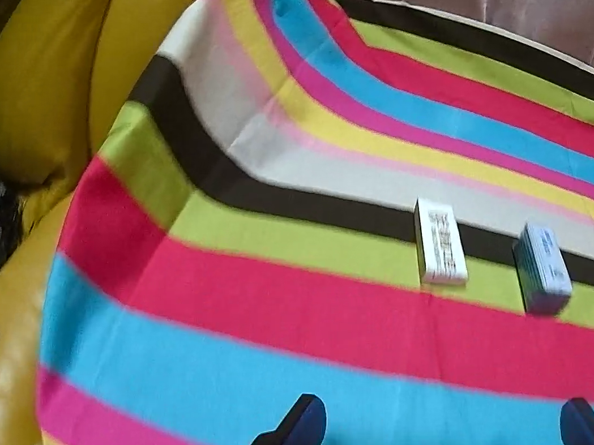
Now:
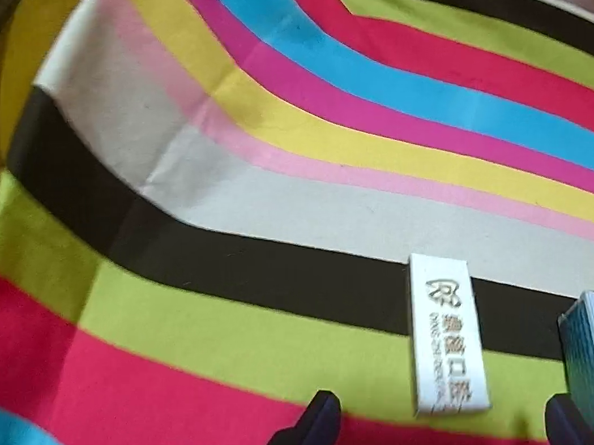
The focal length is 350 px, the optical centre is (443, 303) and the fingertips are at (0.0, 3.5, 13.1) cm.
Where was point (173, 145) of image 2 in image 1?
[250, 124]
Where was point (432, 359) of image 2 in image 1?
[433, 248]
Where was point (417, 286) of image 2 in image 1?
[422, 214]
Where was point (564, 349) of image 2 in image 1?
[516, 262]
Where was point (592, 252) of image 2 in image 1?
[540, 216]
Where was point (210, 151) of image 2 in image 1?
[273, 133]
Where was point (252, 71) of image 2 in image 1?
[300, 81]
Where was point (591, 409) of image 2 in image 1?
[532, 284]
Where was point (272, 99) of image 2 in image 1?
[314, 104]
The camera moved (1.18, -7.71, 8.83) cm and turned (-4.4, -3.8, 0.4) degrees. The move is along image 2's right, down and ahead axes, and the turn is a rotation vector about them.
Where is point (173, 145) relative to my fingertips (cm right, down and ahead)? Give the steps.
Match in image 1: (250, 124)
Lens distortion: too large to triangulate
Depth ≈ 15.3 cm
Right of the camera ≈ -17.0 cm
Down from the camera ≈ -9.9 cm
From the fingertips = (right, down, depth) - fingertips = (-17.0, -9.9, 15.3) - (0.0, 3.5, 13.1) = (-17.0, -13.4, 2.2) cm
Between the fingers? no
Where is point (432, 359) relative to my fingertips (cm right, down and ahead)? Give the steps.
Match in image 1: (433, 248)
Lens distortion: small
Corrected for the turn = (433, 248) rotated by (4.4, 3.8, -0.4) degrees = (456, 220)
Parallax in y = 220 - 359 = -139 px
Pixels from centre = 220 - 303 = -83 px
Depth = (focal length * move down - pixels from centre * move ahead) / parallax = (350 * (-7.71) - (-83) * 8.83) / (-139) = (-2698.5 - (-732.89)) / (-139) = -1965.61 / (-139) = 14.1 cm
Right of the camera = (x - centre x) * depth / focal length = (432 - 443) * 14.1 / 350 = -0.4 cm
Down from the camera = (y - centre y) * depth / focal length = (359 - 303) * 14.1 / 350 = 2.3 cm
From the fingertips = (right, down, depth) - fingertips = (-0.4, 2.3, 14.1) - (0.0, 3.5, 13.1) = (-0.4, -1.2, 1.0) cm
Between the fingers? maybe
